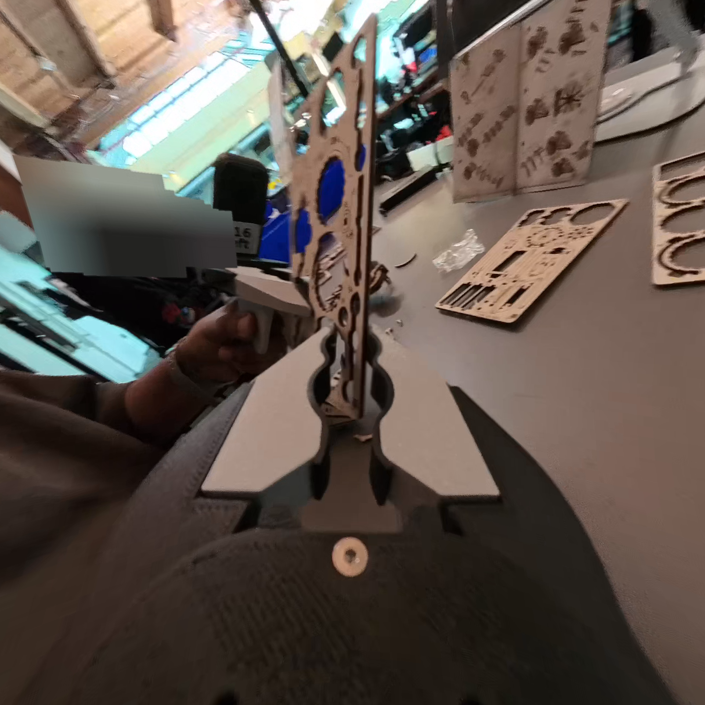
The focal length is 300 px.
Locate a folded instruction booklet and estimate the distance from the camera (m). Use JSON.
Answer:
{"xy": [523, 114], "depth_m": 0.342}

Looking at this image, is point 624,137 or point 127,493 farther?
point 624,137

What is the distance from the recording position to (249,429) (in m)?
0.078

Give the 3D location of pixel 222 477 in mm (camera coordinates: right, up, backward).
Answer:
(-29, -28, -66)

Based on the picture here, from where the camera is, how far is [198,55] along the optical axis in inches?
190.25

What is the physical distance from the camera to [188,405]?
360mm

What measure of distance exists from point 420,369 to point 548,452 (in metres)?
0.119

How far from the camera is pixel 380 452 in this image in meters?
0.073

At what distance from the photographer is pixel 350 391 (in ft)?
0.488

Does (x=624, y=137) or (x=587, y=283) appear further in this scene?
(x=624, y=137)

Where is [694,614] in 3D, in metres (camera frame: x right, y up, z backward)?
(0.123, -0.094, -0.106)

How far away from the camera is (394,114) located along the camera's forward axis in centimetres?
231.6

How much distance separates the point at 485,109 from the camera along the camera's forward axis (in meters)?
0.367

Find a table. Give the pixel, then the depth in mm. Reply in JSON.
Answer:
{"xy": [526, 263], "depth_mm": 276}

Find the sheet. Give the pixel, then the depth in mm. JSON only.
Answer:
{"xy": [345, 228], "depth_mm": 141}

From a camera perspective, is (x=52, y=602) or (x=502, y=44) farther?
(x=502, y=44)

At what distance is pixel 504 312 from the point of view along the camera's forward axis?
24.8 cm

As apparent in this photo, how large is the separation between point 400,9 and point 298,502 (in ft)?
23.096

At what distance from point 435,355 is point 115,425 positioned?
0.398 meters

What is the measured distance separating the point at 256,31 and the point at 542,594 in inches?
291.15
